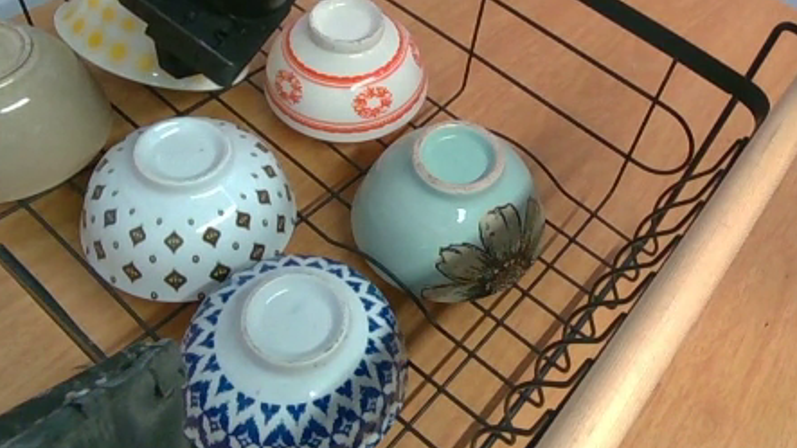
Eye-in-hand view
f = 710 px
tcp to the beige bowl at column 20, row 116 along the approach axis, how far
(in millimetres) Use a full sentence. The forward distance from the fingertips along the gripper's pointing direction to the beige bowl at column 20, row 116 is 274 mm.
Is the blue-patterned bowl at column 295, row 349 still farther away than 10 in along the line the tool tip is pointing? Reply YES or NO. NO
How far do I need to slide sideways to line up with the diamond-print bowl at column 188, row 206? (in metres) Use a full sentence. Lining my fingers up with the diamond-print bowl at column 188, row 206 takes a sideways move of 0.168 m left.
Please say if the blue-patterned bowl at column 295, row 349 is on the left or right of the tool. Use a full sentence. Relative to the end effector, the blue-patterned bowl at column 295, row 349 falls on the left.
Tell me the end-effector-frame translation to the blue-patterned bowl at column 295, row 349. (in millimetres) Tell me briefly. Move 96 mm left, 154 mm down and 173 mm forward.
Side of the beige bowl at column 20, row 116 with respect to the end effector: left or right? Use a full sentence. Relative to the gripper, the beige bowl at column 20, row 116 is on the left.
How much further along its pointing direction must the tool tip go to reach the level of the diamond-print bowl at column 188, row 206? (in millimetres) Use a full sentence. Depth-wise, along the approach, the diamond-print bowl at column 188, row 206 lies in front of the fingers by 241 mm.
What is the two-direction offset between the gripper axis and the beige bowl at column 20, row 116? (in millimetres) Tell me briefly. Go 267 mm left and 84 mm down.
